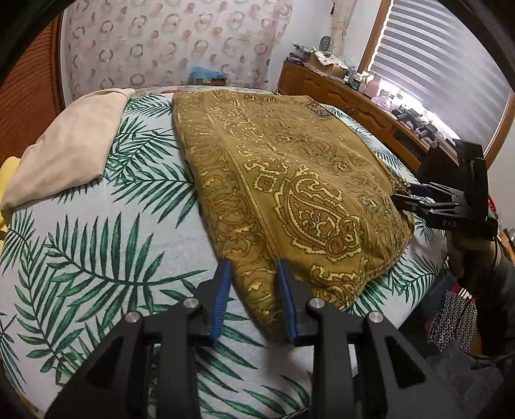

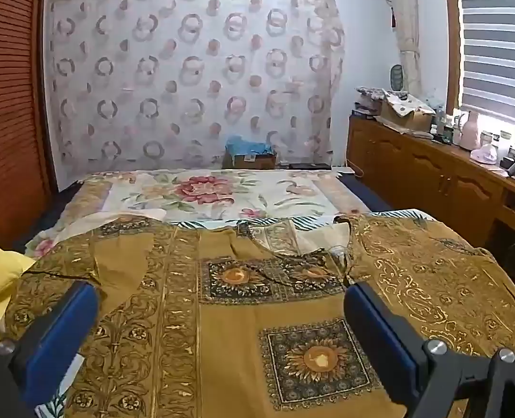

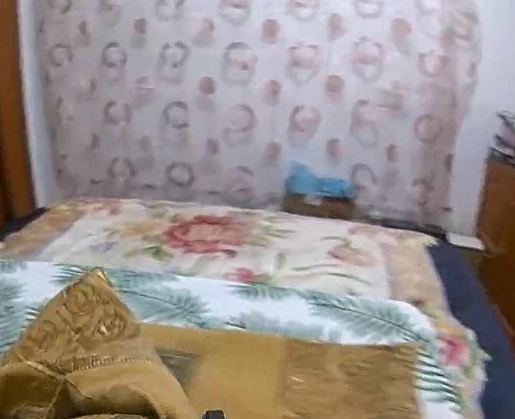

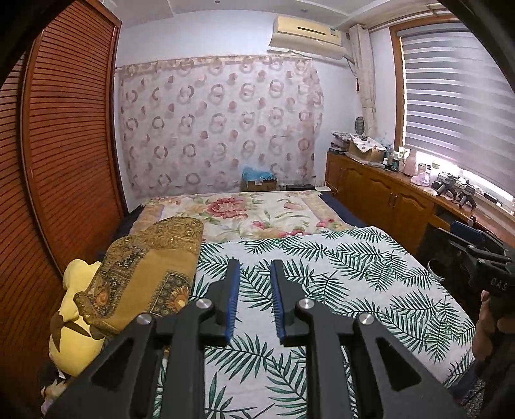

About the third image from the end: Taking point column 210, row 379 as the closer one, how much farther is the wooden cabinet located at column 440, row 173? approximately 118.9cm
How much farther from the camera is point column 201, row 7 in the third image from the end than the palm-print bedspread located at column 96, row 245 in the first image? 159.3cm
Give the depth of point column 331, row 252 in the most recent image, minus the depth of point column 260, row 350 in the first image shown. 34.8cm
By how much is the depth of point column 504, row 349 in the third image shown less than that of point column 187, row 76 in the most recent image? 76.4cm
